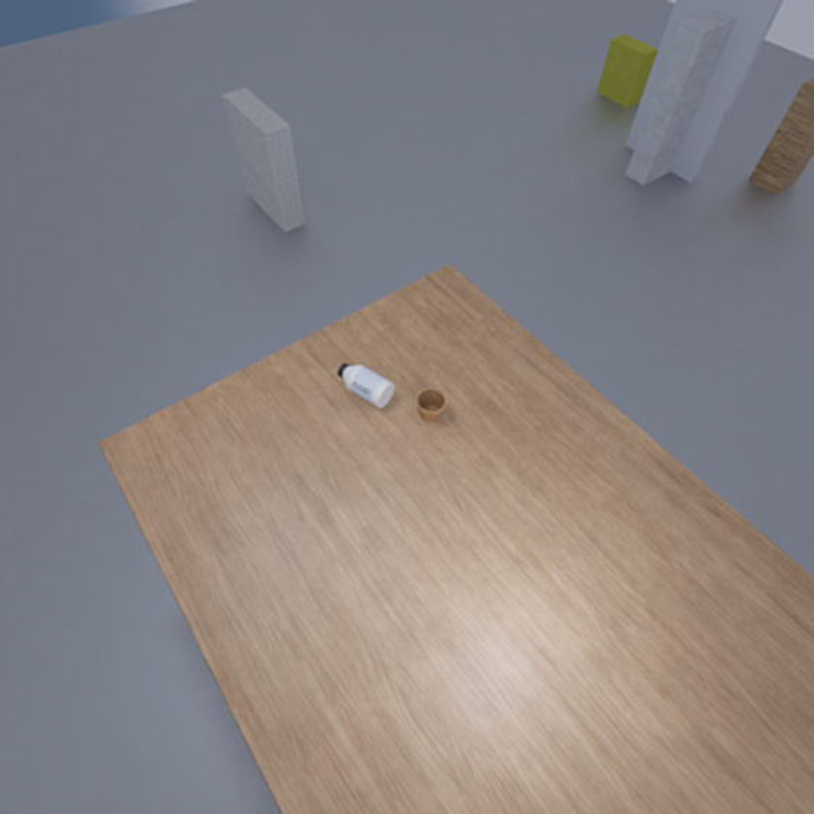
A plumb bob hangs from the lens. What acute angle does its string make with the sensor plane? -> approx. 55°
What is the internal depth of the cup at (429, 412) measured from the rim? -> approx. 1.7 inches
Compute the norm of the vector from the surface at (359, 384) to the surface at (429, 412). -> approx. 5.9 inches
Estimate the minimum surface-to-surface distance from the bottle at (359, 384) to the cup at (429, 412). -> approx. 2.2 inches
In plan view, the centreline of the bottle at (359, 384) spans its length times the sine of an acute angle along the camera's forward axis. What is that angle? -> approx. 36°
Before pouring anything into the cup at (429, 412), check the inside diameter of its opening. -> approx. 2.1 inches
